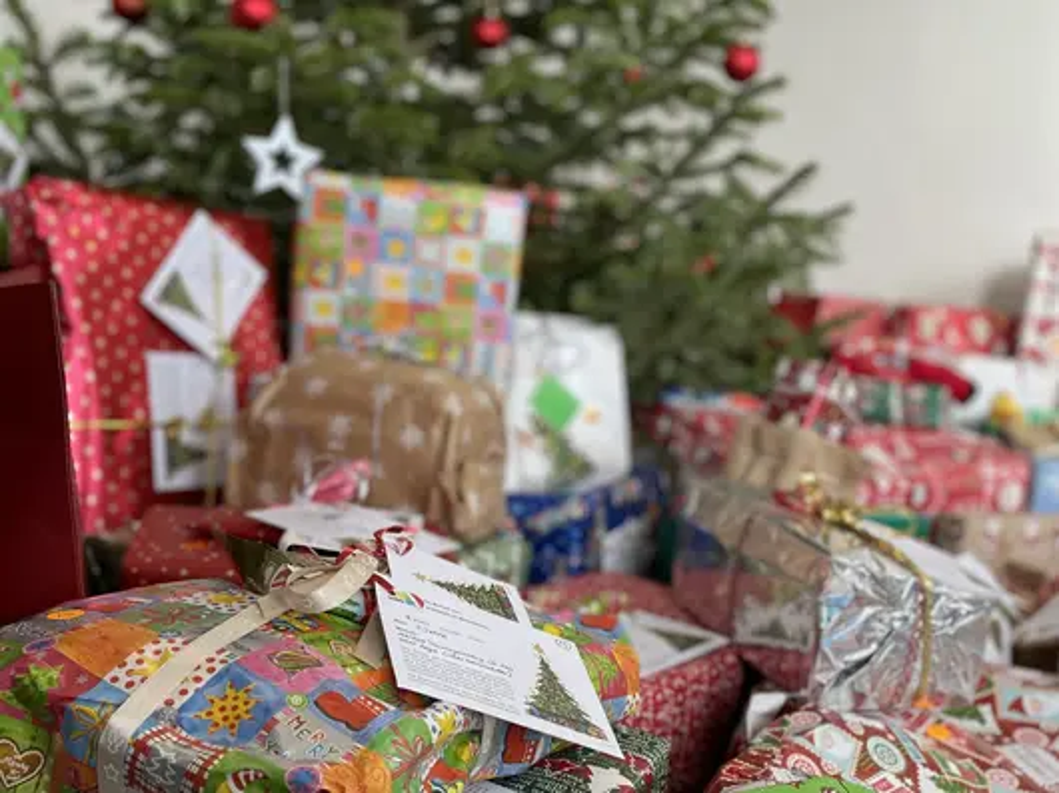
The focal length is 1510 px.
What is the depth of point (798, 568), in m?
1.28
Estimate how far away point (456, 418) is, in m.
1.43
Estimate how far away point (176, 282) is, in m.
1.56
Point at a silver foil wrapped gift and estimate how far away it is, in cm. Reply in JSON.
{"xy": [830, 596], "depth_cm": 125.1}
